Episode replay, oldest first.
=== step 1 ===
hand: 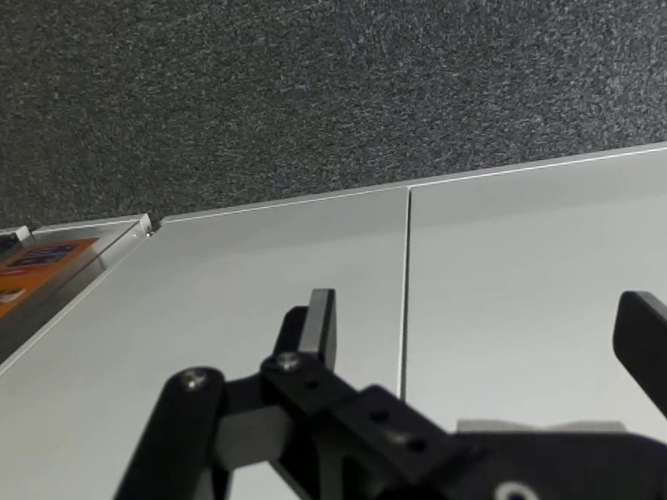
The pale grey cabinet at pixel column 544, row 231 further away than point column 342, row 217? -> No.
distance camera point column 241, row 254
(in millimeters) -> 1051 mm.
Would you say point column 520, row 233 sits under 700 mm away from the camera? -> No.
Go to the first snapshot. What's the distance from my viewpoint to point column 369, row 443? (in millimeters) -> 85 mm.
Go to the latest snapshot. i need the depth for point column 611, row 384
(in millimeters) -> 521 mm.
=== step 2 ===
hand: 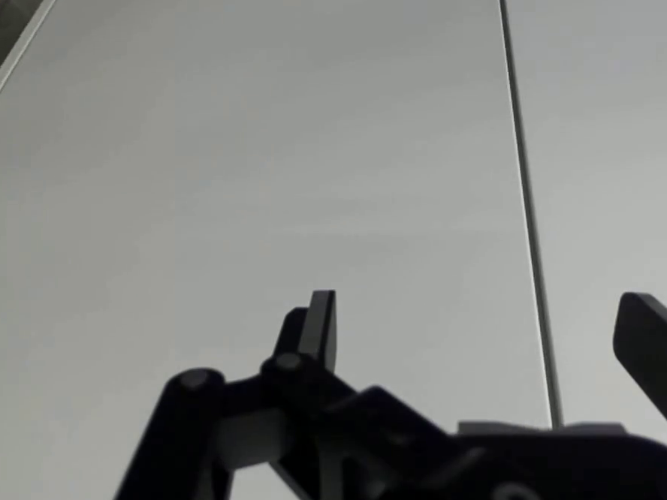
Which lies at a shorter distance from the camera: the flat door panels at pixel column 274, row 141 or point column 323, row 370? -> Point column 323, row 370.
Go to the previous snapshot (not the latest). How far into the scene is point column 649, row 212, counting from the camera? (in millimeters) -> 840 mm.
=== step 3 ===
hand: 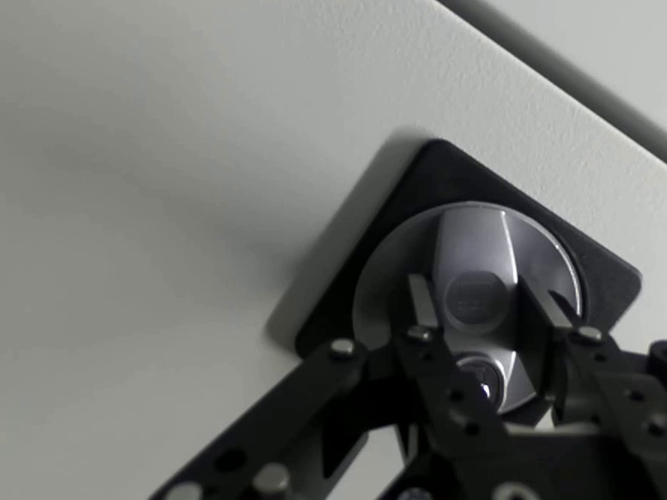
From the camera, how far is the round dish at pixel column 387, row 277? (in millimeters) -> 164 mm.
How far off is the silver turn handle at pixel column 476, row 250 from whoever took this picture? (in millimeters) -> 155 mm.
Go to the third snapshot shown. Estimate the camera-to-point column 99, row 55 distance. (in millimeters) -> 160 mm.
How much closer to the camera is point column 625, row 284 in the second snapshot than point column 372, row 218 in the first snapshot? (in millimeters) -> 717 mm.
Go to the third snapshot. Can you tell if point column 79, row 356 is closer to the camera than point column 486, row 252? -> No.
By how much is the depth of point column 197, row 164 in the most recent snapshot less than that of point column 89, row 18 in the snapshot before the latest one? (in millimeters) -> 570 mm.
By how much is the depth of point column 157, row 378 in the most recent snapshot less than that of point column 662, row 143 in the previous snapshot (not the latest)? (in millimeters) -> 242 mm.
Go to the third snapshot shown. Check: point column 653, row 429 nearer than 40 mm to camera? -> No.
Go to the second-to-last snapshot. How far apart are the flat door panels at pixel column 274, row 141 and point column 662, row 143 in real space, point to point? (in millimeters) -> 358 mm.
